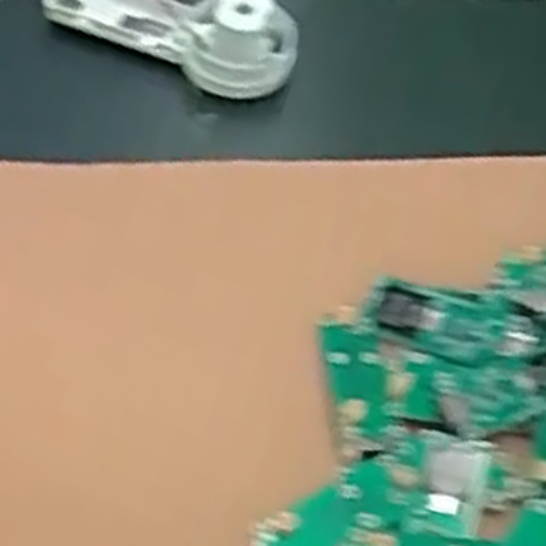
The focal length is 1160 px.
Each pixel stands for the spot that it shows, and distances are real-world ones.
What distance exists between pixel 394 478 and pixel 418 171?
11.7cm

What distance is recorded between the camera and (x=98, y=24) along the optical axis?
0.434 m

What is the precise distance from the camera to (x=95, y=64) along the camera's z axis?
43.9cm

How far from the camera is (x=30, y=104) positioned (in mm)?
455

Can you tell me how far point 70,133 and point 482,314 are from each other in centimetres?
18.2

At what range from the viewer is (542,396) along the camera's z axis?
0.351 m

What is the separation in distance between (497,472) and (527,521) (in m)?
0.017

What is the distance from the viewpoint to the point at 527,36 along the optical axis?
459 mm

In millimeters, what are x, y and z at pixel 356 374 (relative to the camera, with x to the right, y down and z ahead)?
(25, 31, 357)

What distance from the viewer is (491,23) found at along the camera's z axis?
0.470 m

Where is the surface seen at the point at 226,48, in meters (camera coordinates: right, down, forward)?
(-0.017, -0.079, 0.415)

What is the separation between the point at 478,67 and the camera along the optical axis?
0.460 metres

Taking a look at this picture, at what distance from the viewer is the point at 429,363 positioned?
0.360 meters

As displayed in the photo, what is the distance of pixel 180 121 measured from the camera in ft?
1.422

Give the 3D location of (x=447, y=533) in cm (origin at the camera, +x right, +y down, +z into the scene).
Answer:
(4.8, 7.3, 32.5)
